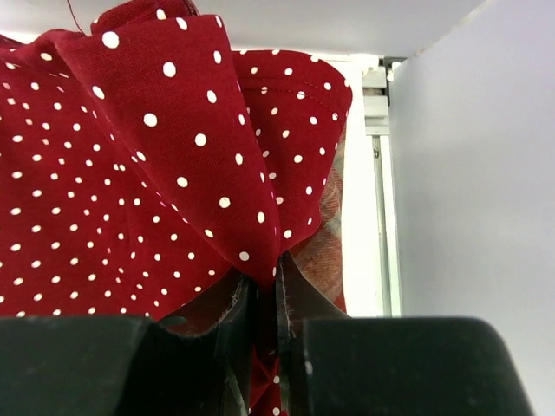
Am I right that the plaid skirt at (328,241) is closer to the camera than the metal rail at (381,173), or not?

yes

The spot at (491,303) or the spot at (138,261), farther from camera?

Farther: the spot at (491,303)

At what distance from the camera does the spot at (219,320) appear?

The spot at (219,320) sits about 7.3 cm away.

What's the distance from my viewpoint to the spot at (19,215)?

Close to 19.0 cm.

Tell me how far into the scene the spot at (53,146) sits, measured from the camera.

The camera is 19.3 cm from the spot at (53,146).

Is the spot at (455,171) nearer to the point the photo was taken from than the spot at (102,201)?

no

